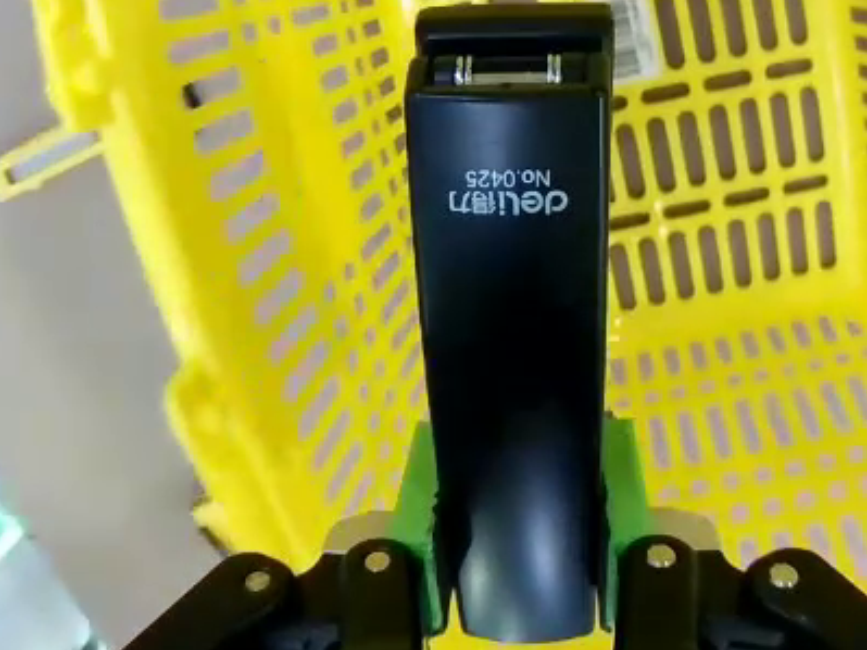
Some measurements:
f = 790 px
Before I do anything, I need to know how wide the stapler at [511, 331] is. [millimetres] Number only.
25
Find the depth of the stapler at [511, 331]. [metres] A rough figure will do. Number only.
0.11
